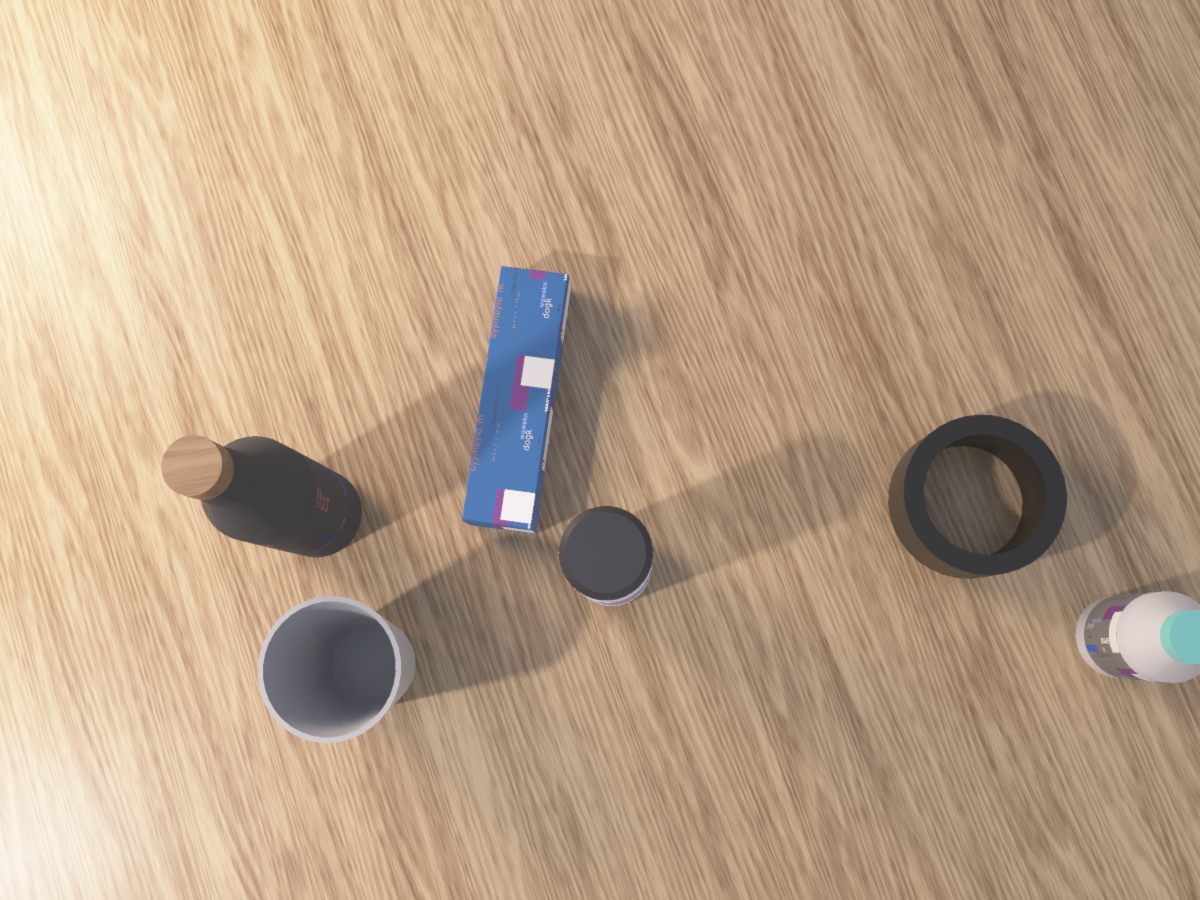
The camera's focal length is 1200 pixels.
Which is at less depth: the can seen at (606, 555) or the surface at (374, 51)?
can seen at (606, 555)
Out of the bottle seen at (265, 493) and the surface at (699, 514), which one is the farther away?
surface at (699, 514)
Report the depth value at the cup seen at (333, 669). [metres] No need to be exact. Digits only.
0.79
Let me know the depth of the surface at (1144, 303). [metres] No need to be exact. Digits only.
0.81
Estimate how far the can seen at (606, 555) lies from the surface at (699, 514) in the physical scene. [metres] No need to be exact. Digits only.
0.15
How far away from the viewer does the surface at (494, 444) sit? [metres] No need to be exact. Digits only.
0.78
